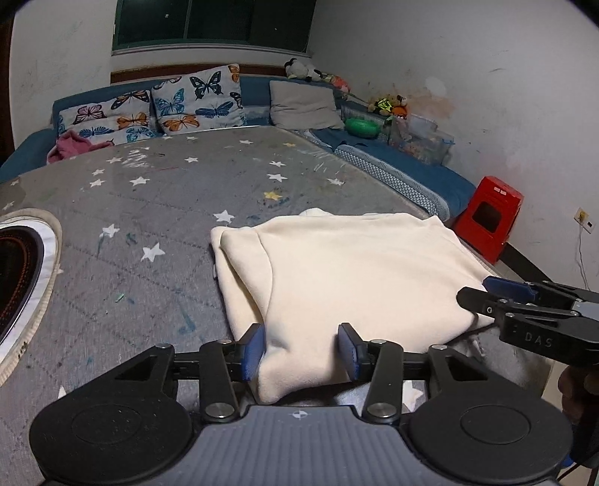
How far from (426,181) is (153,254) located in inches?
61.91

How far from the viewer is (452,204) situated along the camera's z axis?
53.38 inches

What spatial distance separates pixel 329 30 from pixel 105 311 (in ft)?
10.54

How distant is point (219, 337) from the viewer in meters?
0.18

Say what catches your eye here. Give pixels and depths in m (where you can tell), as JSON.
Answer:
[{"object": "round inset burner", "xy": [18, 276]}, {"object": "red stool", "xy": [490, 217], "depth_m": 1.387}, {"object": "cream sweater", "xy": [347, 272], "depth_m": 0.216}, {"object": "grey star-patterned table", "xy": [157, 209], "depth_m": 0.282}]

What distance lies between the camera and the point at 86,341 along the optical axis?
0.15 metres

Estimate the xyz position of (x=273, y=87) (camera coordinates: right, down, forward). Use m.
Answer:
(-0.213, -1.341, 1.807)

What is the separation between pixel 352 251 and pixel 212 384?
0.19 meters

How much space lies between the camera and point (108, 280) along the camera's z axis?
193mm

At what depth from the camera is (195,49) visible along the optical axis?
173.9 centimetres

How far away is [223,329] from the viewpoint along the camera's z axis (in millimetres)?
184

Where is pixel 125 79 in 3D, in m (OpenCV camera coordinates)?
(-1.312, -1.375, 1.415)

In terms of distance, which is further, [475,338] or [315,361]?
[475,338]

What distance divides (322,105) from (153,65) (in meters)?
1.49

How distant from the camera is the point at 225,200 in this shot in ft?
1.03

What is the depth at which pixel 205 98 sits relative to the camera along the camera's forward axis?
59.31 inches

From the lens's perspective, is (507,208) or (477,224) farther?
(477,224)

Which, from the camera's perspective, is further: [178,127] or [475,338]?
[178,127]
